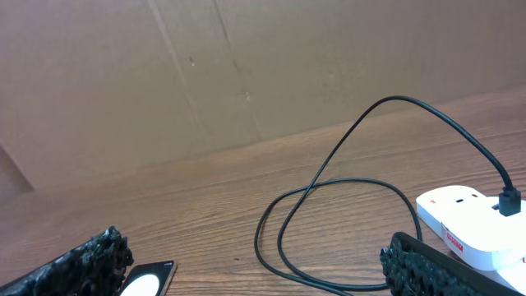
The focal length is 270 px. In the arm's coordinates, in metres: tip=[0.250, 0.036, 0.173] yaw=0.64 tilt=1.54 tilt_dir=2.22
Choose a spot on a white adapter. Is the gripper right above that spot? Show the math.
White adapter: at (481, 233)
Spot straight below the gripper: below the image
Gap right in the image ≈ 0.146 m
Gap up in the image ≈ 0.094 m
Image right, in the arm's axes = (cos(yaw), sin(yaw)) = (cos(0.64), sin(0.64)) = (0.802, 0.597)
Image up, in the arm's axes = (-sin(yaw), cos(yaw)) = (-0.597, 0.802)
Move = gap right × image right + gap up × image up = 0.146 × (0.802, 0.597) + 0.094 × (-0.597, 0.802) = (0.061, 0.163) m
Goal = tip + move = (0.250, 0.036) + (0.061, 0.163) = (0.311, 0.199) m
Distance to move = √(0.061² + 0.163²) = 0.174 m
Lined up (within 0.02 m)? 0.174 ≥ 0.02, so no
